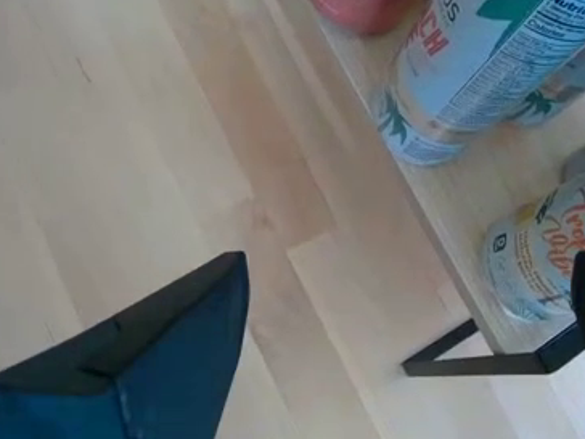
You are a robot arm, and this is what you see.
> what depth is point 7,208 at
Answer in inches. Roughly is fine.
15 in
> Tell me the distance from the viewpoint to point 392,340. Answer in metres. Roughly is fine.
0.39 m
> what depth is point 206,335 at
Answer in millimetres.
87 mm
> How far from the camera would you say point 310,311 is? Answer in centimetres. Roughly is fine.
39 cm
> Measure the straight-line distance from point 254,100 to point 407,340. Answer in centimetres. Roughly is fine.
22 cm
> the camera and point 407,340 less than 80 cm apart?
Yes
